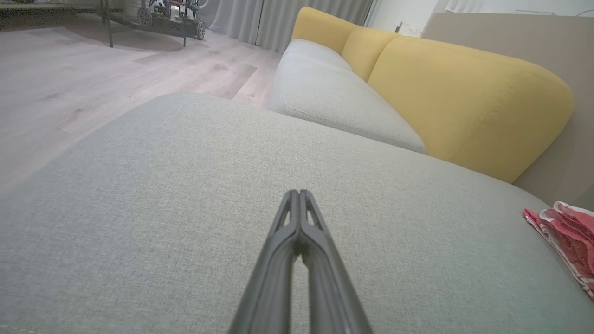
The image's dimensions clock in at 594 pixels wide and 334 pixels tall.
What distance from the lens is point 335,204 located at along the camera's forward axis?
29.6cm

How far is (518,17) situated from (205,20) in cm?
373.5

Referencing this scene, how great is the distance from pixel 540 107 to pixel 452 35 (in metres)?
1.035

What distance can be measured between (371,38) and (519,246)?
1.894 meters

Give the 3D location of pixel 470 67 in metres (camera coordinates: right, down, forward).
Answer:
(0.596, -0.379, 0.760)

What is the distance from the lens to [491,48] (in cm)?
105.5

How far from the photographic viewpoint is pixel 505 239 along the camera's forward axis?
352mm

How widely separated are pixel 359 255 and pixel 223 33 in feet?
13.413

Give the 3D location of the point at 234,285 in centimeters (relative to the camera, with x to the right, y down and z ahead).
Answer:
(-5.5, 9.4, 19.6)

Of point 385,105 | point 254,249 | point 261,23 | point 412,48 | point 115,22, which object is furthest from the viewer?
point 261,23

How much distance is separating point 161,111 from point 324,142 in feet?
0.957

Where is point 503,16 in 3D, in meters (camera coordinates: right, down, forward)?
(0.982, -0.768, 1.014)

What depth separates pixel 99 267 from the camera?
0.575 ft

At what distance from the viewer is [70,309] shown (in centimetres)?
15.5

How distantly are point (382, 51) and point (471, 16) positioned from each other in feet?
1.724

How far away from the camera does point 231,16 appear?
10.782 ft

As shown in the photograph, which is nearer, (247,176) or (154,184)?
(154,184)

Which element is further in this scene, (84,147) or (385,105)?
(385,105)

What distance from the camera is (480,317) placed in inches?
9.49

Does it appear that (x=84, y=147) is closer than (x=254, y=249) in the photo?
No

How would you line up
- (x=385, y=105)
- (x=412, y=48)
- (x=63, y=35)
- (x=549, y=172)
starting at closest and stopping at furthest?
1. (x=549, y=172)
2. (x=385, y=105)
3. (x=412, y=48)
4. (x=63, y=35)

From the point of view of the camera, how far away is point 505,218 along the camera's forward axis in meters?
0.404

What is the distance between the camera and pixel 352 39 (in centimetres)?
235.4
